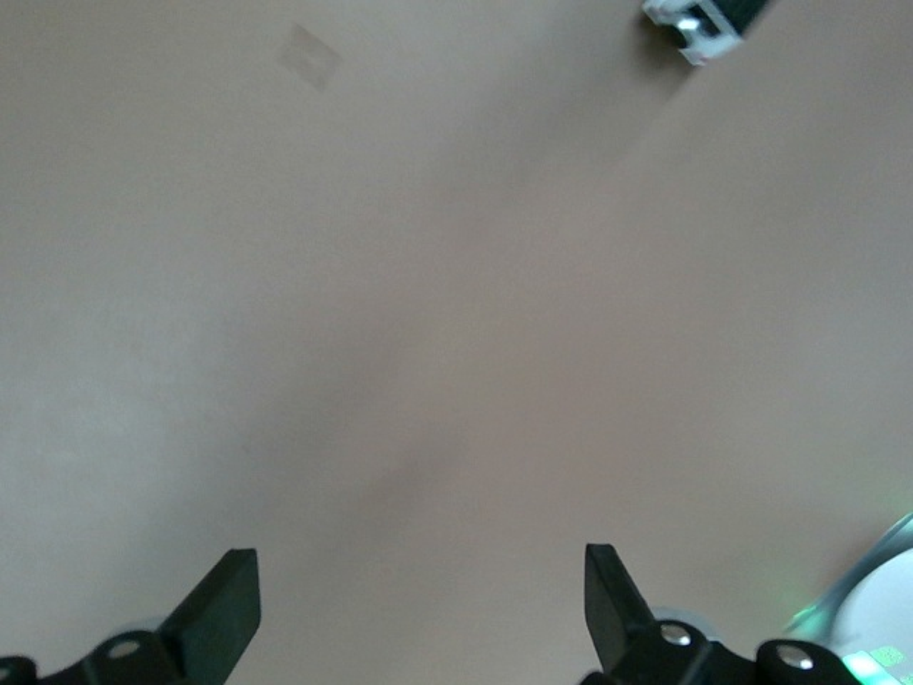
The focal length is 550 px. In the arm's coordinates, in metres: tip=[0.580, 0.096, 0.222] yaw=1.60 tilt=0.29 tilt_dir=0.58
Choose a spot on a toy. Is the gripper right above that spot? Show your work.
Toy: at (704, 24)
Going straight down, the gripper lands at: (392, 333)
Error right in the picture ≈ 0.196 m
Error up in the picture ≈ 0.184 m
Picture right, in the arm's axes = (cos(yaw), sin(yaw)) = (cos(1.60), sin(1.60)) = (-0.029, 1.000)
Picture up, in the arm's axes = (-sin(yaw), cos(yaw)) = (-1.000, -0.029)
Move = error right · picture right + error up · picture up = 0.196 · (-0.029, 1.000) + 0.184 · (-1.000, -0.029) = (-0.190, 0.191) m
New position = tip + move = (0.580, 0.096) + (-0.190, 0.191) = (0.390, 0.287) m
Distance to move = √((-0.190)² + 0.191²) = 0.269 m
Lined up (within 0.02 m)? 0.269 ≥ 0.02, so no
